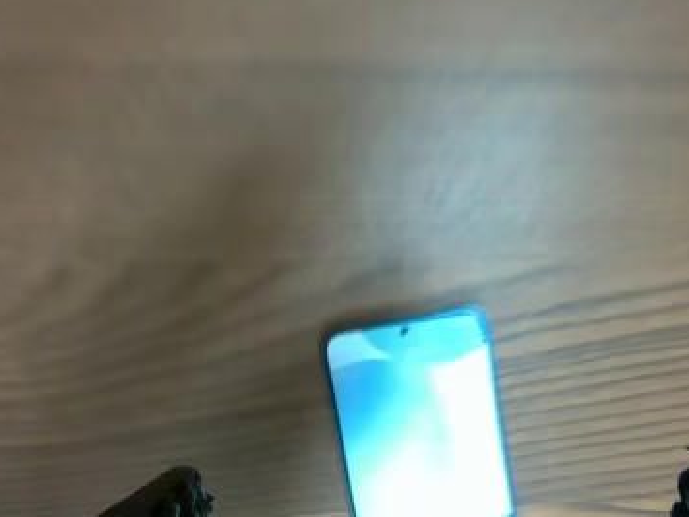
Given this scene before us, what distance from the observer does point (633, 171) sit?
28.6 centimetres

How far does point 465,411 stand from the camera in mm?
286

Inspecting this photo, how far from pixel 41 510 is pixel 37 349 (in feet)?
0.24

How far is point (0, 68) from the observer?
11.40 inches

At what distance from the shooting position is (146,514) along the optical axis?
80 millimetres

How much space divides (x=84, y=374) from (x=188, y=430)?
52 millimetres

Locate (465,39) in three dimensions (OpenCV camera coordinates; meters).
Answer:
(0.055, -0.099, 0.284)

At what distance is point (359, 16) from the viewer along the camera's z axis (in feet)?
0.93

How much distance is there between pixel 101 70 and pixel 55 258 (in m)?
0.08

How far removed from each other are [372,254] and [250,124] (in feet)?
0.26

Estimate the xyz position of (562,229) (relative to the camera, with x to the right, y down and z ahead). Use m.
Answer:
(0.103, -0.014, 0.288)

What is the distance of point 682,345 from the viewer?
29.0 centimetres

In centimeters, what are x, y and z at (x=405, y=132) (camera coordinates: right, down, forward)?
(2.8, -5.7, 28.7)

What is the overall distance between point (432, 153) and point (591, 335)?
0.12 metres

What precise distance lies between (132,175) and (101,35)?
6.0 centimetres

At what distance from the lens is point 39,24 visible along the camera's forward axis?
0.945 ft

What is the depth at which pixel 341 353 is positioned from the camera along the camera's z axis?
0.29m

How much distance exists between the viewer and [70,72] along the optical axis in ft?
0.95
